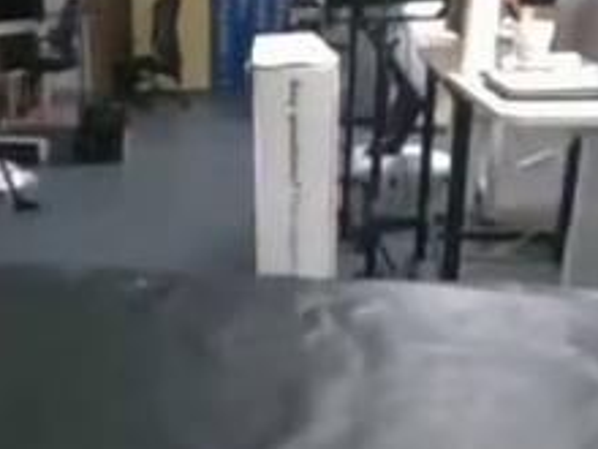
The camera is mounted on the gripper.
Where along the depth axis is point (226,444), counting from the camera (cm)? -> approx. 40.5cm
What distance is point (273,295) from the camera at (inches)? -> approx. 22.5in
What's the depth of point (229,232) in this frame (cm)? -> approx. 331.6cm
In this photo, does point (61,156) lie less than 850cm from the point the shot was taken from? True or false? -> true
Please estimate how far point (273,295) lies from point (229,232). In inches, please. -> approx. 108.4in
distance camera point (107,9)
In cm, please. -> approx. 519.3cm
